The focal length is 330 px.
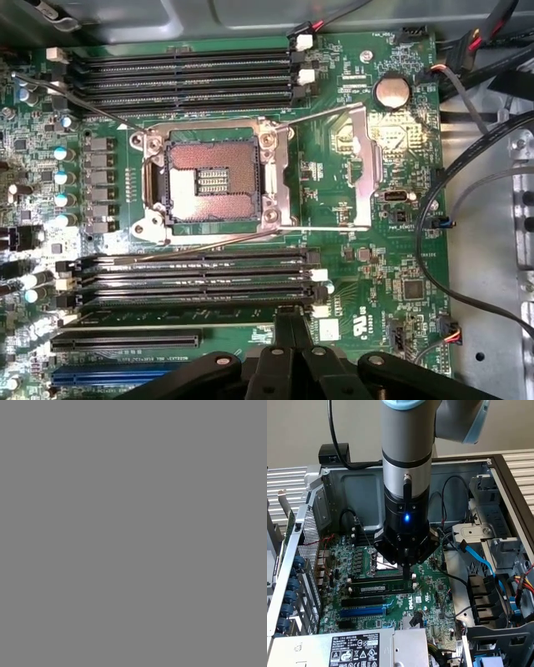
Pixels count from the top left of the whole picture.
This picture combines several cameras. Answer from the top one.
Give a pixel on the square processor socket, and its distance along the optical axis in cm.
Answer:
(213, 178), 20.5 cm

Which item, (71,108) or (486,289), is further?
(486,289)

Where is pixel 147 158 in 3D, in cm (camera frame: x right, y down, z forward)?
(-7.3, -2.8, 20.3)

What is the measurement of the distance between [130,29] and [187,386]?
20.5 centimetres

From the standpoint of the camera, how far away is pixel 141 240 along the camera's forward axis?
205 mm

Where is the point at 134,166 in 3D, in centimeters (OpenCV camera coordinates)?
(-8.3, -2.4, 20.7)

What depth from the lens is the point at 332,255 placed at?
0.203 m

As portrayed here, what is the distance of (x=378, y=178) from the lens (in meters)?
0.147

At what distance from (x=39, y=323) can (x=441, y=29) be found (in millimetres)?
315

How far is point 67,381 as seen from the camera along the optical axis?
0.194 m

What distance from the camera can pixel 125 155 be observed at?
20.7 cm

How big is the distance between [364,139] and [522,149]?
0.436 ft

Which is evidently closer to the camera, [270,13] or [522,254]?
[270,13]

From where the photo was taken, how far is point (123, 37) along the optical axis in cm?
20.7

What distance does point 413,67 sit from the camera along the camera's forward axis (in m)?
0.205

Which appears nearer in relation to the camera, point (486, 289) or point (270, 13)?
point (270, 13)

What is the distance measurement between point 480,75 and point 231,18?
0.160 m

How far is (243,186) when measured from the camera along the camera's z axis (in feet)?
0.665
